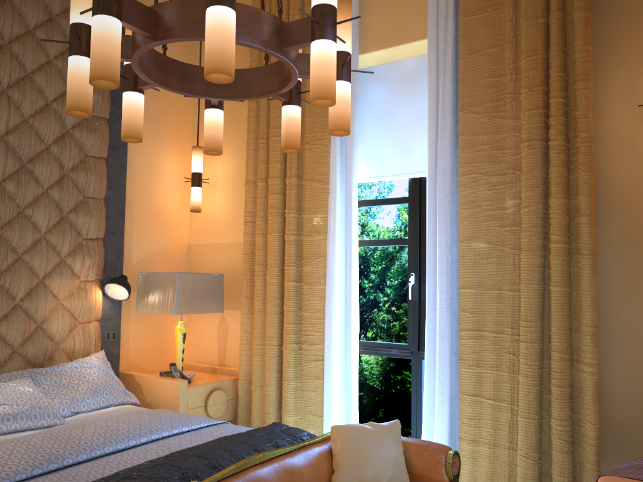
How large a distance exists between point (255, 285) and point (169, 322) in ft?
3.23

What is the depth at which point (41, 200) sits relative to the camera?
361 centimetres

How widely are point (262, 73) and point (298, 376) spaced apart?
7.44 feet

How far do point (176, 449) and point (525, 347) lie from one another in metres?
1.89

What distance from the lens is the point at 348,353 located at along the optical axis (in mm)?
3784

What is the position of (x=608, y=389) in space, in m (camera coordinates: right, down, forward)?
(1.55, 0.74, 3.00)

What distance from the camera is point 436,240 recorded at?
11.5 ft

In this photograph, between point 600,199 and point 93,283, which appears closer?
point 600,199

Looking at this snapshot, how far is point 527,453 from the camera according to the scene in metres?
2.99

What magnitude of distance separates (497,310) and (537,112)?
113 cm

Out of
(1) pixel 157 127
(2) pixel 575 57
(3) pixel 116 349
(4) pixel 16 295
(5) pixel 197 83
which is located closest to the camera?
(5) pixel 197 83

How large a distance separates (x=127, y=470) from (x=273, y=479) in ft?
1.91

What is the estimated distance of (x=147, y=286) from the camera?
13.2 ft

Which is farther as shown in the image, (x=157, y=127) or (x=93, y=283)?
(x=157, y=127)

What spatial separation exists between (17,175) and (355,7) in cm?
251

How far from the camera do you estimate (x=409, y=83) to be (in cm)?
399

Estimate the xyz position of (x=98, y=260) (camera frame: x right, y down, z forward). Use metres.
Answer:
(-1.58, 0.05, 3.94)

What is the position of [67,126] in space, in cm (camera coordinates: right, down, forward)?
(-173, -86, 380)

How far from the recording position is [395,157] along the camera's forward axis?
13.2 ft

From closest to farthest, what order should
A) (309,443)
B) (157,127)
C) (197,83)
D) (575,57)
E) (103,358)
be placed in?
(197,83)
(309,443)
(575,57)
(103,358)
(157,127)

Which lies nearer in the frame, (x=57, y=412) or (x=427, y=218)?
(x=57, y=412)

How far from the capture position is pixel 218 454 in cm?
243

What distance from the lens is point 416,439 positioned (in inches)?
106
